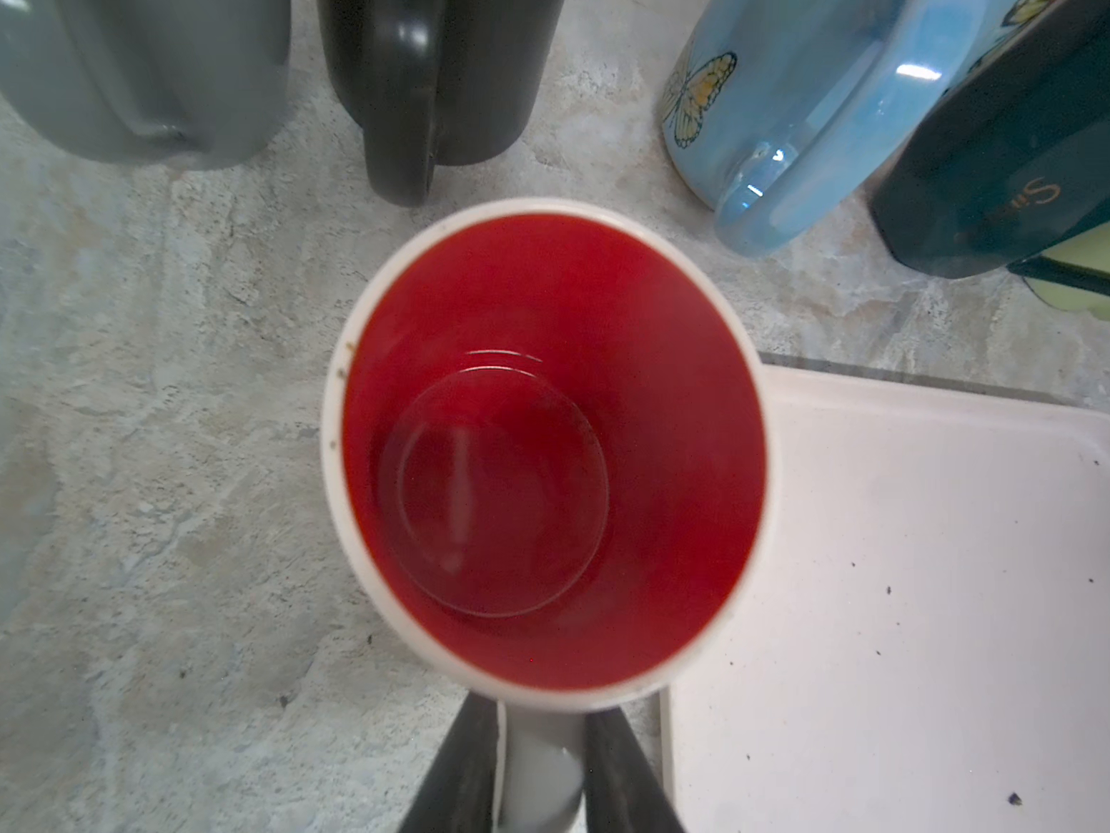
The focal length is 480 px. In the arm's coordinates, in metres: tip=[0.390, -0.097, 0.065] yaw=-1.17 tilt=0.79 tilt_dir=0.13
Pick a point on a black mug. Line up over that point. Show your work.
Black mug: at (437, 44)
Where the gripper would land: (531, 708)
Gap right in the picture ≈ -0.027 m
Gap up in the picture ≈ 0.130 m
Picture right, in the arm's axes = (cos(yaw), sin(yaw)) = (cos(-1.17), sin(-1.17)) = (0.390, -0.921)
Picture up, in the arm's axes = (-sin(yaw), cos(yaw)) = (0.921, 0.390)
Move = gap right · picture right + gap up · picture up = -0.027 · (0.390, -0.921) + 0.130 · (0.921, 0.390) = (0.109, 0.076) m
New position = tip + move = (0.390, -0.097) + (0.109, 0.076) = (0.499, -0.021) m
Length of the move = √(0.109² + 0.076²) = 0.133 m
Lined up before the move (within 0.02 m)? 0.133 ≥ 0.02, so no
